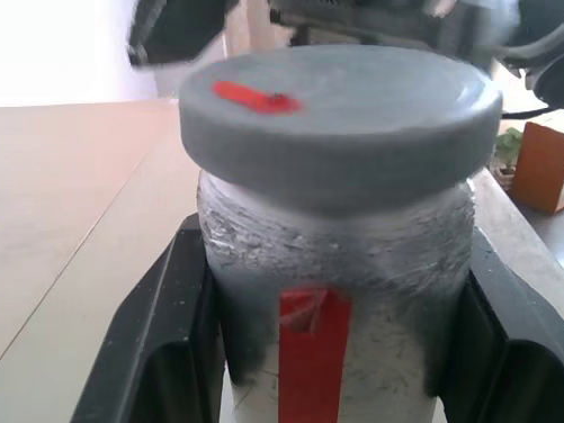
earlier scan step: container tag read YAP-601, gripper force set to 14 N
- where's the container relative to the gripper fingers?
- It's between the two dark fingers, with one on its left and one on its right.
- Please report the distance between the lens and the surface at (440, 25).
- 128 mm
- Along the viewing direction, how far away is the red strip at (312, 365)?
- 66 mm
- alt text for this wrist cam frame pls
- A wrist camera close-up of a lidded container with red markings between two dark gripper fingers, with a pale surface behind it.
- Does the surface at (442, 388) appear deeper in the image than the surface at (436, 197)? Yes or no?
- Yes
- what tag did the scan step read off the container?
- The scan step read the tag as YAP-601.
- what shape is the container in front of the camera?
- It's roughly cylindrical, with a round lid.
